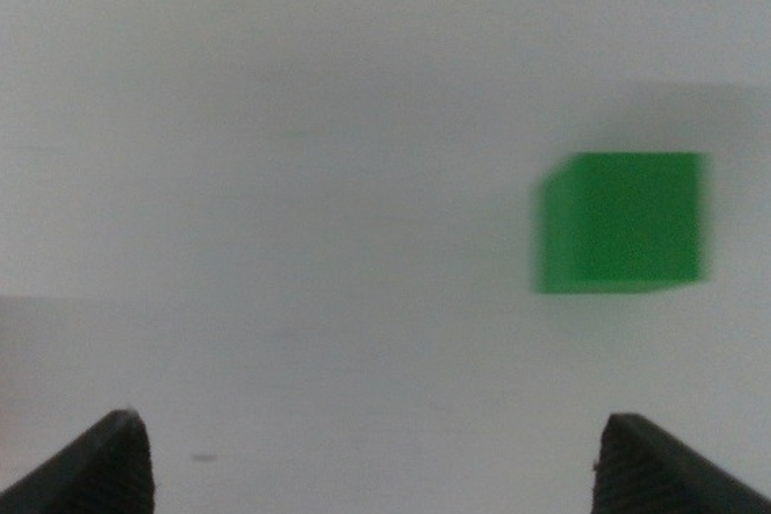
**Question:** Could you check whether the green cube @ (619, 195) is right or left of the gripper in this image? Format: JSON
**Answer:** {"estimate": "right"}

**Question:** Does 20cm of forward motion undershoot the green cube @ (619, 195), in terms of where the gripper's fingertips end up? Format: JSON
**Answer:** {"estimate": false}

